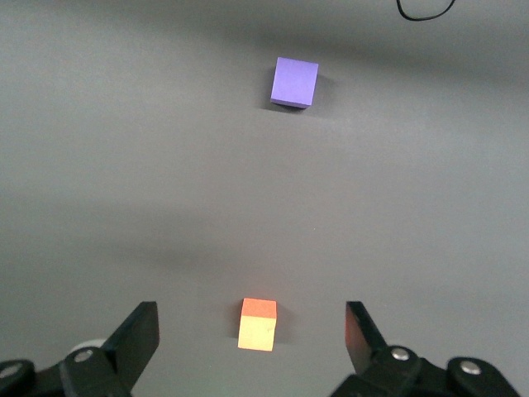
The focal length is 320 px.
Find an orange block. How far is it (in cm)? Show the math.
Position in the image: (259, 313)
Edge pixels: (241, 322), (274, 326)
Size in pixels = √((274 - 241)² + (326 - 322)²) = 33 px
Actual size ≈ 5.8 cm
Depth = focal length × actual size / size in pixels = 320 × 5.8 / 33 = 56.2 cm
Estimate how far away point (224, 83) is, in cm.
52.6
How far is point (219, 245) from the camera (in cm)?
57.8
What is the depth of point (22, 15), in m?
0.511
